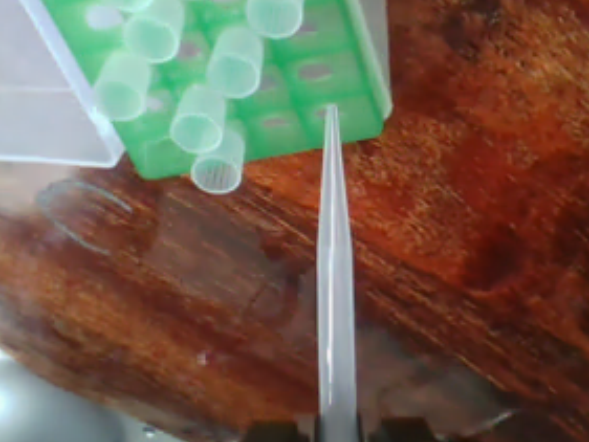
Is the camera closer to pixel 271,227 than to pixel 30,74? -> no
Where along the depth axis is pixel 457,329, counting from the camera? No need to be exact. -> 562 mm
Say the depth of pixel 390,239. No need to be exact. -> 513 mm
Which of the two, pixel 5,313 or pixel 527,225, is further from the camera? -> pixel 5,313
